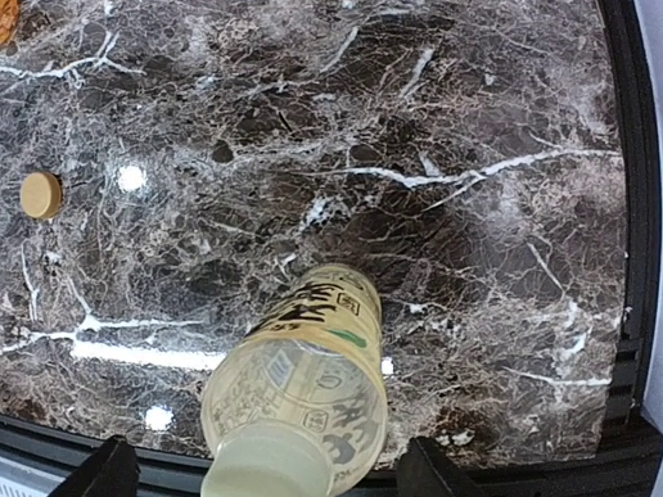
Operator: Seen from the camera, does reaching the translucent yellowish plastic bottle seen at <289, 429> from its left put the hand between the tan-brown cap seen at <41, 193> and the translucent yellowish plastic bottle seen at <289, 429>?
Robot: yes
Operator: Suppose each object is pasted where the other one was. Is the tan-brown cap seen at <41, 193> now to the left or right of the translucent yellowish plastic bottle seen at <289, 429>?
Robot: right
